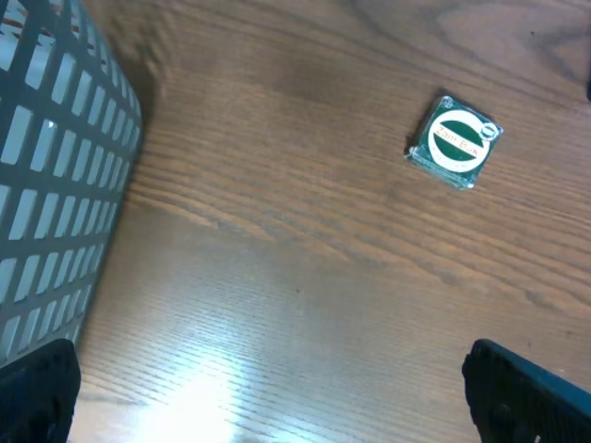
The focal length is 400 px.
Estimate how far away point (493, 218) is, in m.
0.378
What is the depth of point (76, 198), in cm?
26.9
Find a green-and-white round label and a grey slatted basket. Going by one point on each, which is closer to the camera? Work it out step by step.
Green-and-white round label: at (459, 134), depth ≈ 35.8 cm
Grey slatted basket: at (11, 176), depth ≈ 18.6 cm
Compare the depths: 18.6 < 35.8
Closer: grey slatted basket
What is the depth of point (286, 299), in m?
0.379
